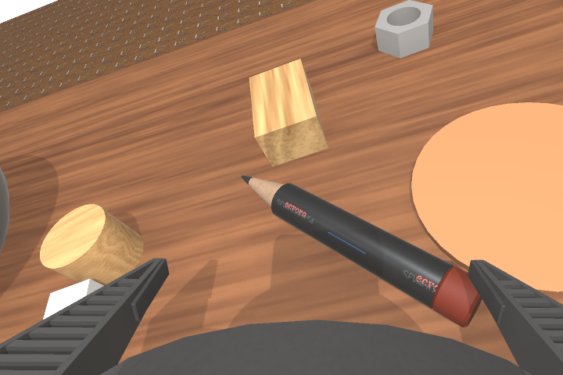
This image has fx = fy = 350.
- the cylinder seen at column 91, row 246 left/right of gripper: left
- fingertip-to-block seen at column 285, row 114 distance (inches): 4
- lateral gap from the gripper to the nut seen at column 407, row 34 (inches; positive means left): -2
